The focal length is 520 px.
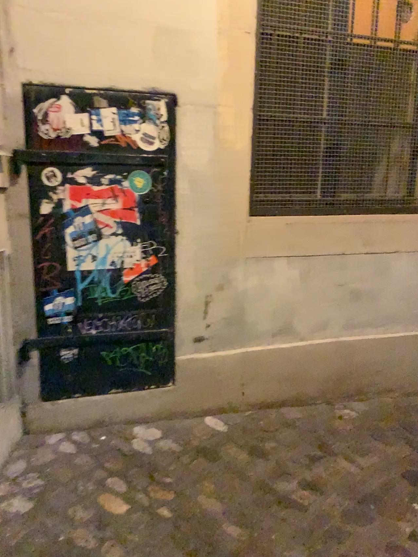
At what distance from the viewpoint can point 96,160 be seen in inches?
81.6

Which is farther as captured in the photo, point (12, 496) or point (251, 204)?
point (251, 204)

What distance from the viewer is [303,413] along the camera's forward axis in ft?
8.17

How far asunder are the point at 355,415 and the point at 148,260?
1.25 m

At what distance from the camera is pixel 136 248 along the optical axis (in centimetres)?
220

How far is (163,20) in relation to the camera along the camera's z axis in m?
2.06

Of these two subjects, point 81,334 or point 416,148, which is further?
point 416,148

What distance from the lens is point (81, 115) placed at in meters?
2.03

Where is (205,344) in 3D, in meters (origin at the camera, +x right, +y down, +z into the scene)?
(-0.02, 0.30, 2.39)

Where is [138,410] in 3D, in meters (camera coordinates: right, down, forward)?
(-0.32, 0.60, 2.34)

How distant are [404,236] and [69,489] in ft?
6.33

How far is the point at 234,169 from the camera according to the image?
227 centimetres

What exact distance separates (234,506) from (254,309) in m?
0.90

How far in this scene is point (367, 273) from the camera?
103 inches

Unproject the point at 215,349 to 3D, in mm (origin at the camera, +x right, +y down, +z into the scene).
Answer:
(27, 329, 2409)

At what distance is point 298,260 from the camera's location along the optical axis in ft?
8.11

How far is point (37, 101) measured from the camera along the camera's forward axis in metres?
1.97

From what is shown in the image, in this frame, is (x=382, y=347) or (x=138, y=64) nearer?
(x=138, y=64)

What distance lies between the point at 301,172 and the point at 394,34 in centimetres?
86

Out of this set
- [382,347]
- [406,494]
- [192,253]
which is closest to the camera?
[406,494]

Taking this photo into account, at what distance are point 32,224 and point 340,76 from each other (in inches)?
64.0

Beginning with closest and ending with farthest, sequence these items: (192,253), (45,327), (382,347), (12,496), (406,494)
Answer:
(12,496) → (406,494) → (45,327) → (192,253) → (382,347)

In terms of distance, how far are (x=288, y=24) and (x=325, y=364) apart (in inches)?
62.9
